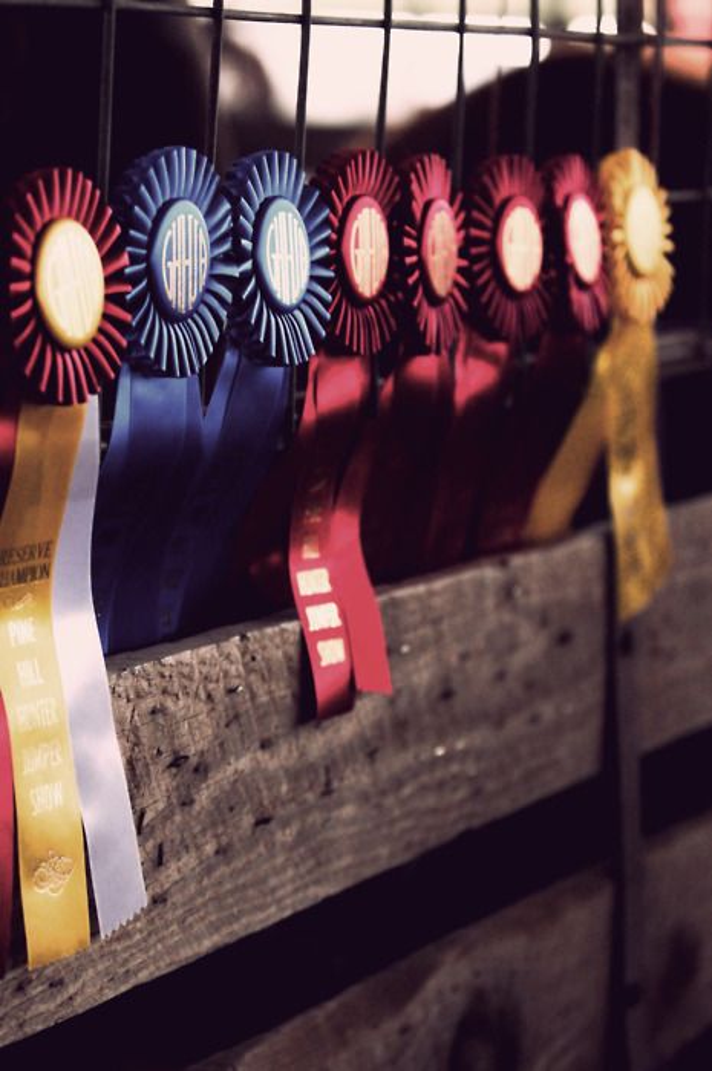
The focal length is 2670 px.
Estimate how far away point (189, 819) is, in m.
1.218
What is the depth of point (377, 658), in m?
1.301
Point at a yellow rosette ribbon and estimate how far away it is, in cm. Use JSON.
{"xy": [636, 374], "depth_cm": 151.3}
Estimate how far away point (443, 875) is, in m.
1.520
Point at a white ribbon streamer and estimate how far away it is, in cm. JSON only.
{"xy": [94, 701], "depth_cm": 113.8}
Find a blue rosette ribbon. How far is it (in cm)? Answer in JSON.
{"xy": [158, 380], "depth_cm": 114.8}
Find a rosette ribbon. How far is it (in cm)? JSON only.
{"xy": [340, 430], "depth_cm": 126.9}
